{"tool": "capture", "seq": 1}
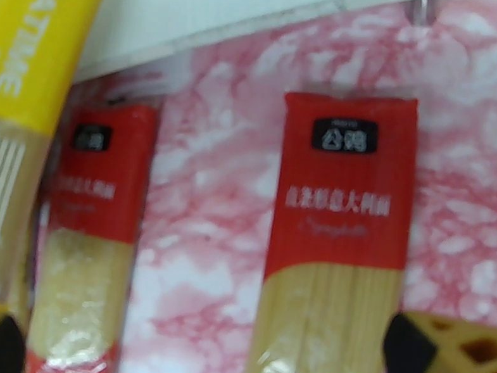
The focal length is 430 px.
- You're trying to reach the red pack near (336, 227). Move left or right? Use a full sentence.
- The lateral correction needed for the red pack near (336, 227) is to the right.
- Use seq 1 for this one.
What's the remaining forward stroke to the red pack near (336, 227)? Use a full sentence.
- Only counting the approach direction, the red pack near (336, 227) is forward of the fingertip plane by 12.2 cm.
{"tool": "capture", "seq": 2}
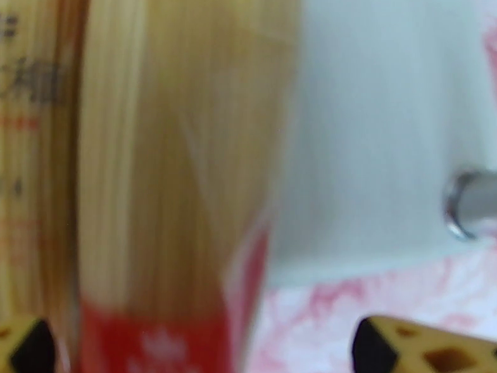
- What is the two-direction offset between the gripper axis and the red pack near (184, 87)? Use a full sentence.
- You point straight at the red pack near (184, 87) after moving 0.7 cm left and 4.7 cm up.
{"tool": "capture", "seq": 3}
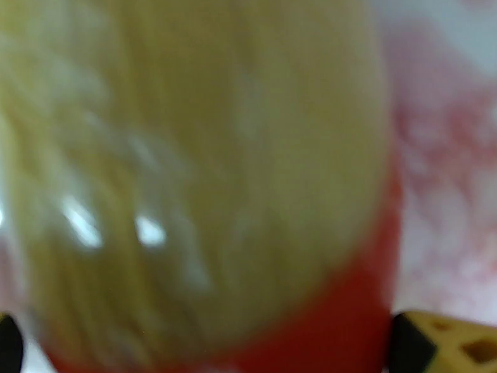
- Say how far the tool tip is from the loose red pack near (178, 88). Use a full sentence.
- The distance from the fingertips to the loose red pack near (178, 88) is 6.3 cm.
